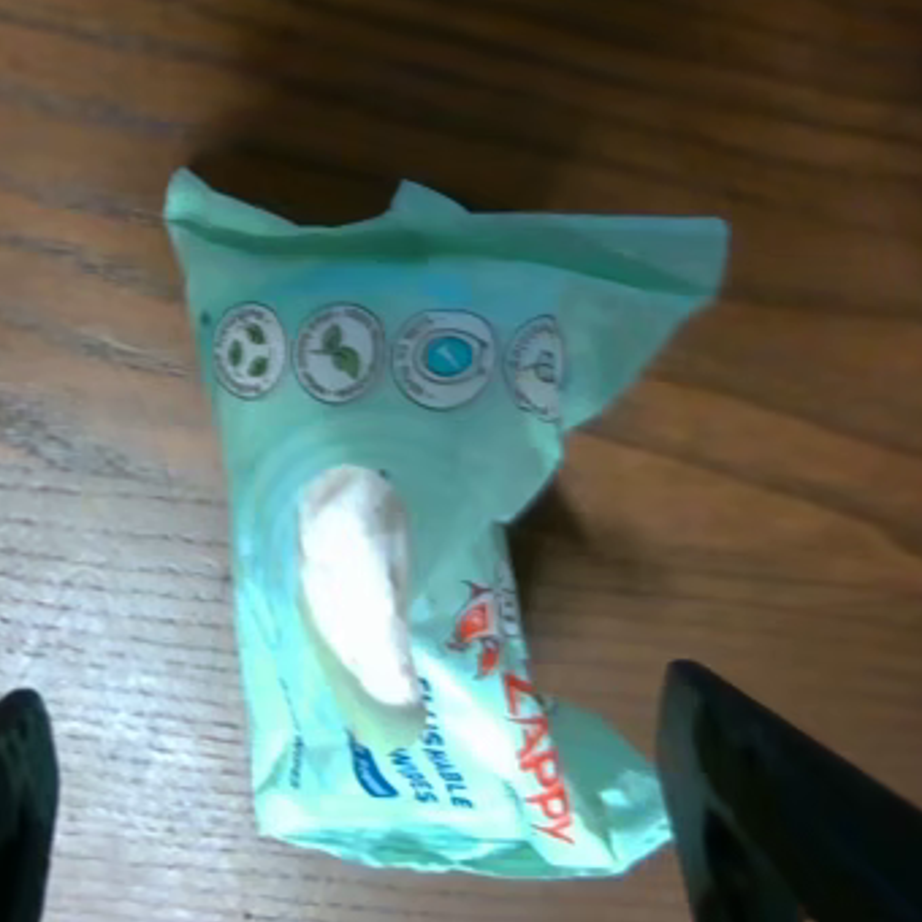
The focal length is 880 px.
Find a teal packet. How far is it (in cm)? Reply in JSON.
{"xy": [424, 337], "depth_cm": 11.6}
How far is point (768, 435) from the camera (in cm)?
17.1
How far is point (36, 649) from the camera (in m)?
0.169
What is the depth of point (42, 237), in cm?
15.1
